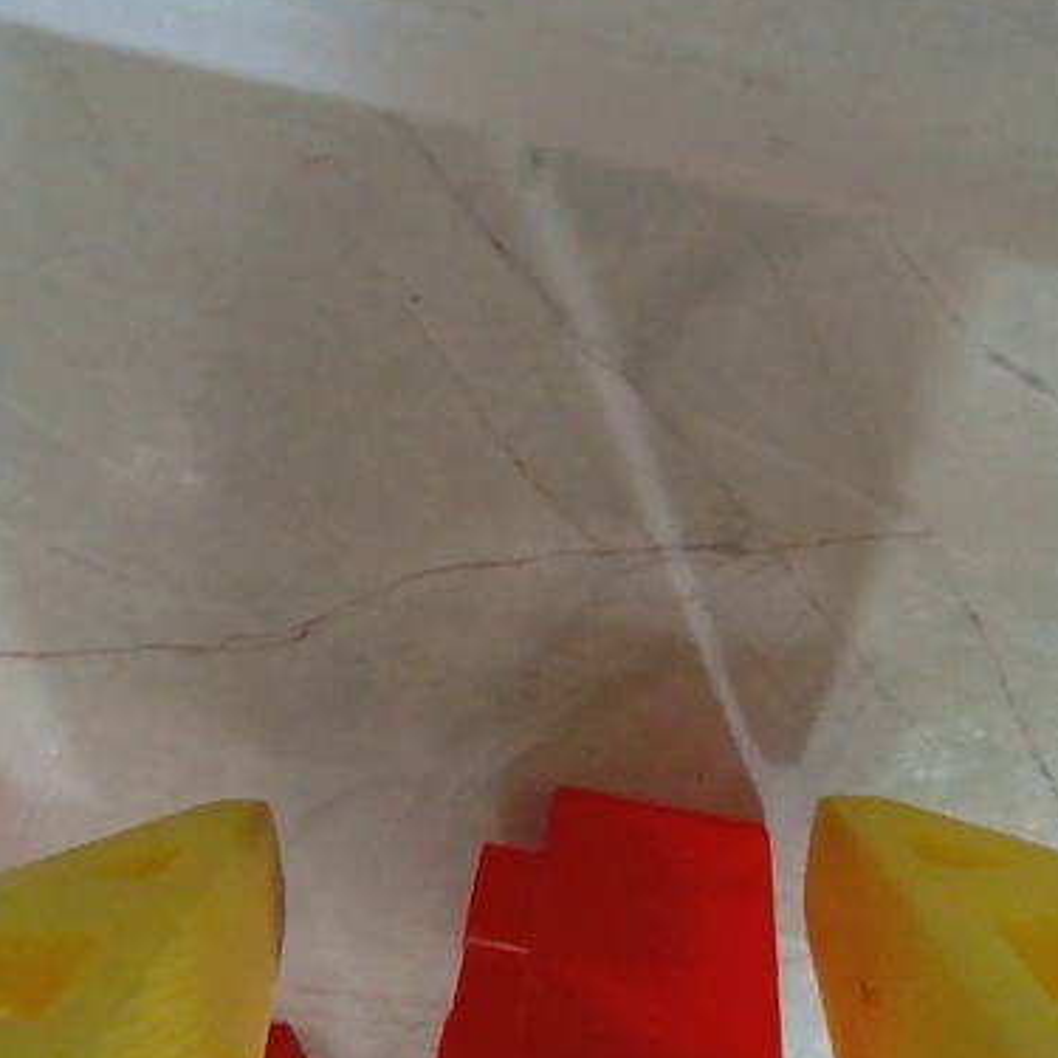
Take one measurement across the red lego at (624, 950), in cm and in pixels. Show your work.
True size ≈ 2.4 cm
Edge pixels: (466, 950), (774, 950)
Size in the image = 774 - 466 = 308 px
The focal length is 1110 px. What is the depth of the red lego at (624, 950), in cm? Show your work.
Distance from the camera = focal length × true size / size in the image = 1110 × 2.4 / 308 = 8.6 cm
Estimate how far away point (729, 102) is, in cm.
6.6
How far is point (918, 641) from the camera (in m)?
0.084
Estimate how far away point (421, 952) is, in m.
0.113
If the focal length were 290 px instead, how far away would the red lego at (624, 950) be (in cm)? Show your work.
Distance from the camera = focal length × true size / size in the image = 290 × 2.4 / 308 = 2.3 cm
